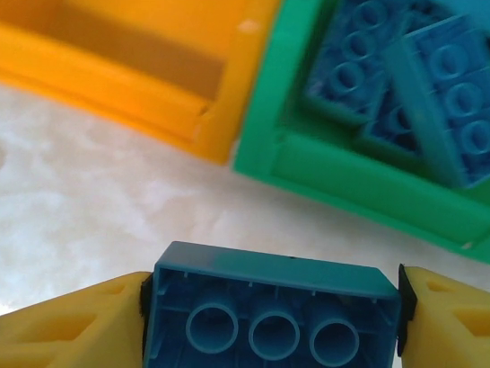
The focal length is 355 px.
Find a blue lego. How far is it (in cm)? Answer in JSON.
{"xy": [272, 307], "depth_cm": 8.4}
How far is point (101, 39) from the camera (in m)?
0.175
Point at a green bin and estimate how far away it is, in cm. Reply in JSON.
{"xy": [361, 179], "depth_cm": 13.6}
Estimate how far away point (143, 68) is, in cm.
17.6
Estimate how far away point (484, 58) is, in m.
0.140
